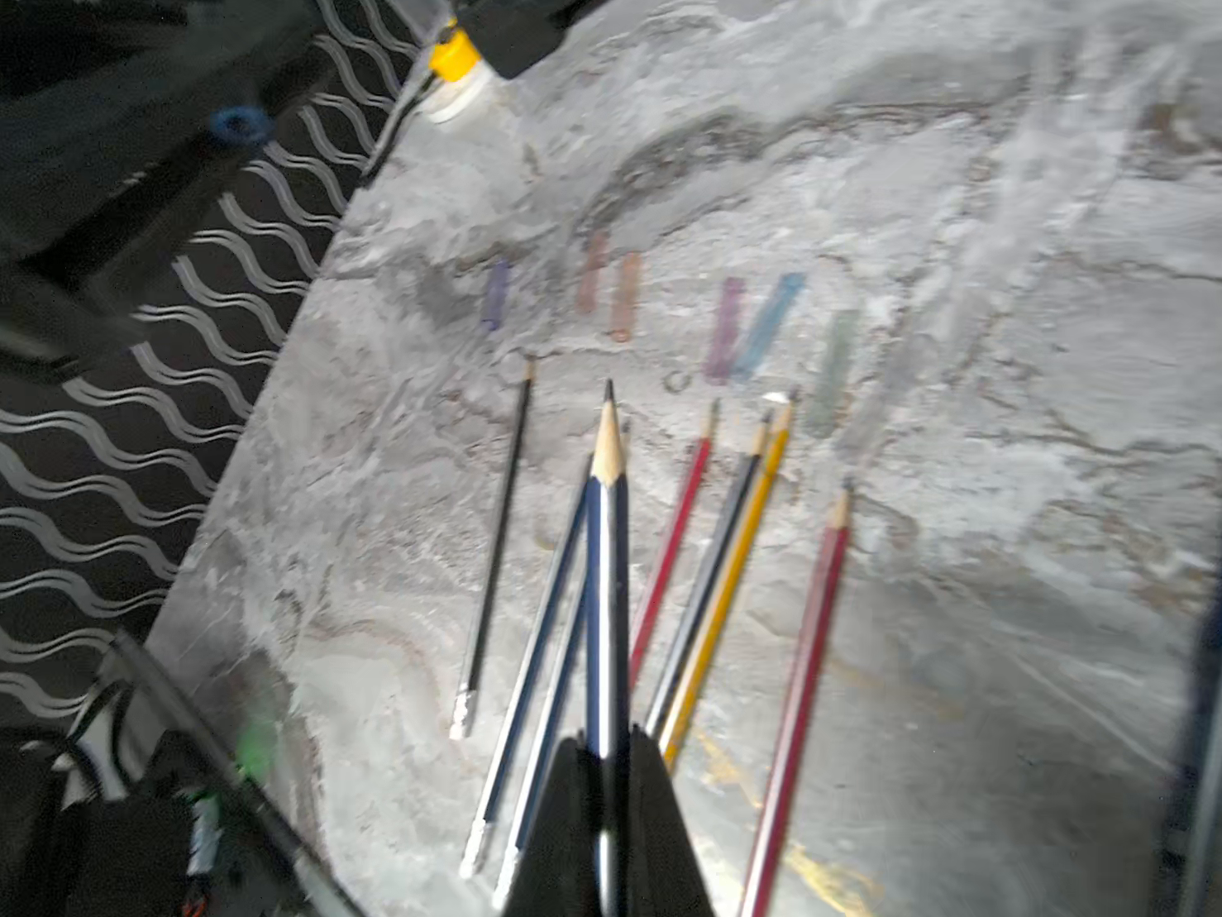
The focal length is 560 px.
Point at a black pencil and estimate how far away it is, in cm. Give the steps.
Position in the image: (511, 470)
Edges: (458, 738), (529, 359)
Apparent size = √((529 - 458)² + (738 - 359)²) = 386 px
Actual size ≈ 18.5 cm
Depth = focal length × actual size / apparent size = 560 × 18.5 / 386 = 26.8 cm
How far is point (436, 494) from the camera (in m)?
0.327
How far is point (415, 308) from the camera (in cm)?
42.5
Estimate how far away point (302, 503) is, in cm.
41.5
